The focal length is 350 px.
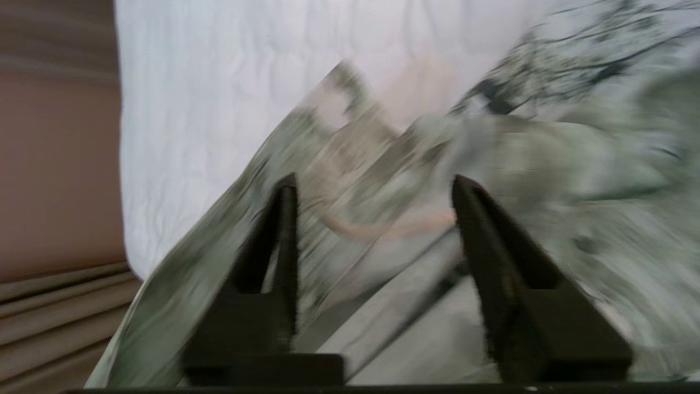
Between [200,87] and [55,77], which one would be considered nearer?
[200,87]

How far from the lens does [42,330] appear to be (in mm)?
1048

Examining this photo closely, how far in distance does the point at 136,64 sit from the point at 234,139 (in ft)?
1.028

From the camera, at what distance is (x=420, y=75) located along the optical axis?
12.44 inches

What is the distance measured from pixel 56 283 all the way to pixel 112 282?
0.155 metres

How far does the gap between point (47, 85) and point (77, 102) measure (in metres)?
0.080

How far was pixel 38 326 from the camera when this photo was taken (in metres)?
1.046

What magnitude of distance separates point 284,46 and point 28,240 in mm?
1170

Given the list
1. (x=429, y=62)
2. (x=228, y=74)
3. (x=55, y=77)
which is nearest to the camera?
(x=429, y=62)

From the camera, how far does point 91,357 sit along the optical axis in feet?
3.577

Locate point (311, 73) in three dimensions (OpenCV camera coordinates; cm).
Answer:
(-4.7, -14.9, 41.8)

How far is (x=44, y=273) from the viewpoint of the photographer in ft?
3.748

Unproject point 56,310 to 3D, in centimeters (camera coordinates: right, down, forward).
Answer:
(-92.4, 35.1, 109.4)

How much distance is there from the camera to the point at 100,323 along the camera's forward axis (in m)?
1.144

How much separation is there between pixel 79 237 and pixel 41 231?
10.4 centimetres

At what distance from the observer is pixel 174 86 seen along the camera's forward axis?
0.587 metres

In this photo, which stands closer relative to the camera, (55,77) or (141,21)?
(141,21)

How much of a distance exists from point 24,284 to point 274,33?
47.81 inches

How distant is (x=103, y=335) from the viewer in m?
1.132

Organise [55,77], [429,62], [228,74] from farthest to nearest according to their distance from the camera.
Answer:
1. [55,77]
2. [228,74]
3. [429,62]

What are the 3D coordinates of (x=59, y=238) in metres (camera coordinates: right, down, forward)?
(-0.959, 0.133, 1.147)

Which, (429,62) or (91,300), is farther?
(91,300)

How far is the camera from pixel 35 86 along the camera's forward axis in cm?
101.2
